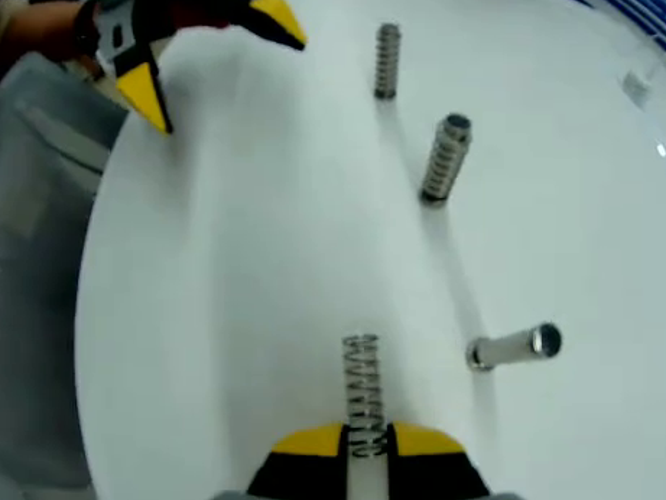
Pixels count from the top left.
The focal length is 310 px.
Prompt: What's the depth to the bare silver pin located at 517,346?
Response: 3in

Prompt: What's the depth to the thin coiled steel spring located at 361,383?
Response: 5in

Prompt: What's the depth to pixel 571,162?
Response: 7in

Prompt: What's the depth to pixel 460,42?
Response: 9in

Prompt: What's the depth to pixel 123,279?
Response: 6in

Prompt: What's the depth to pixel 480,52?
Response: 9in

